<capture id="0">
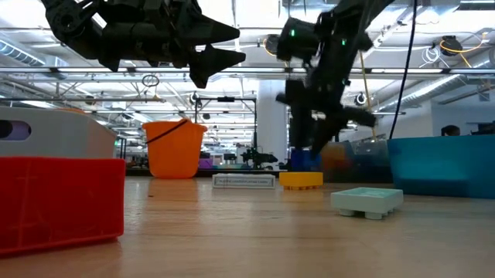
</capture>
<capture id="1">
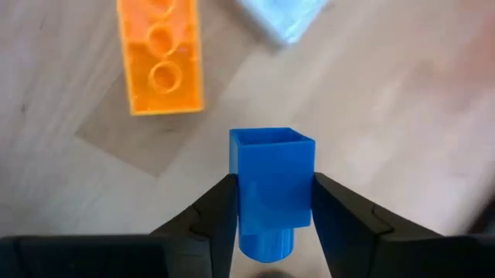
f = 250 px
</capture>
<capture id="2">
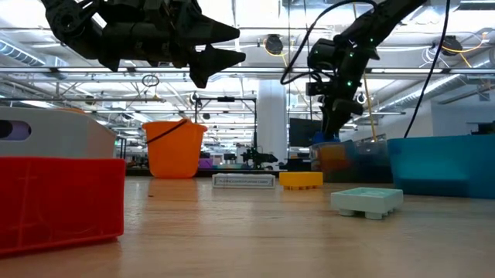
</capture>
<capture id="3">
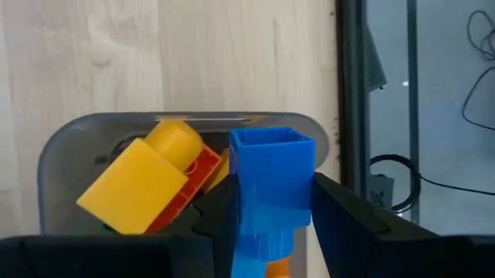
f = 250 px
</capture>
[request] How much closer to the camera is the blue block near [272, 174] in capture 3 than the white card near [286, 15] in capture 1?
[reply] 1.1 inches.
